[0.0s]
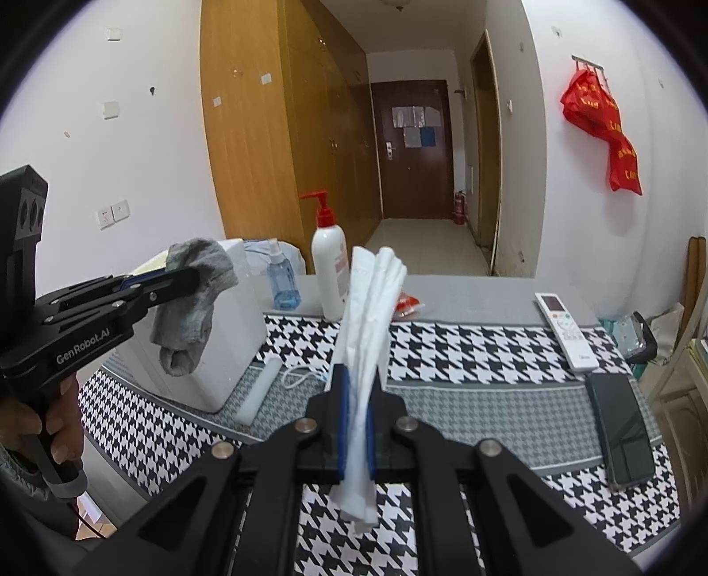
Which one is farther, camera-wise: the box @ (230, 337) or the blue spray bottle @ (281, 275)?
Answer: the blue spray bottle
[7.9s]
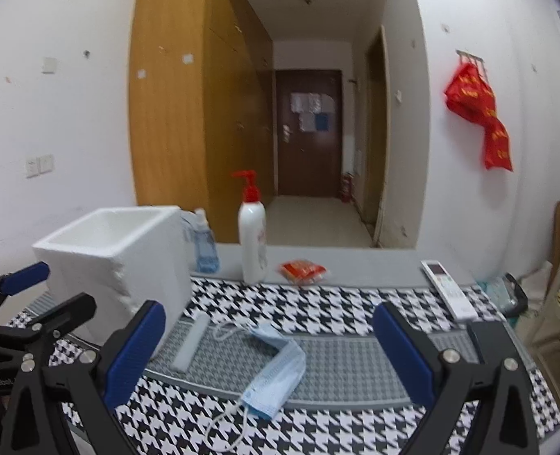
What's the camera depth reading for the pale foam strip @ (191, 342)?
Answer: 29.7 cm
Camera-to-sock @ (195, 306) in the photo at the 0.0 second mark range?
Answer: 16.4 cm
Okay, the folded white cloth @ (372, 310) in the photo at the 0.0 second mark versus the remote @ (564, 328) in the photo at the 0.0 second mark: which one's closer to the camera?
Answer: the folded white cloth
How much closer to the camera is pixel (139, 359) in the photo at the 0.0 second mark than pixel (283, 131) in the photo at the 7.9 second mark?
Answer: 343.2 cm
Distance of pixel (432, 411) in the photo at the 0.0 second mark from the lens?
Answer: 26.4 cm
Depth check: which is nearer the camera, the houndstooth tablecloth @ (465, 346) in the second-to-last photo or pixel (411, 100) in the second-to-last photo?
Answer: the houndstooth tablecloth @ (465, 346) in the second-to-last photo
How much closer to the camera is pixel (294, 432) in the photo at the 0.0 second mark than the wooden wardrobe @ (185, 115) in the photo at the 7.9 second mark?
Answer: 126.2 cm
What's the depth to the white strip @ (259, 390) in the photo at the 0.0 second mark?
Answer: 30.5 cm
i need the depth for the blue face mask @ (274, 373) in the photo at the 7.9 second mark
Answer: 24.2 cm
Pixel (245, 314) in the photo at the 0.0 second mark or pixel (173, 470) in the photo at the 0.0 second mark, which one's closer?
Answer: pixel (173, 470) in the photo at the 0.0 second mark
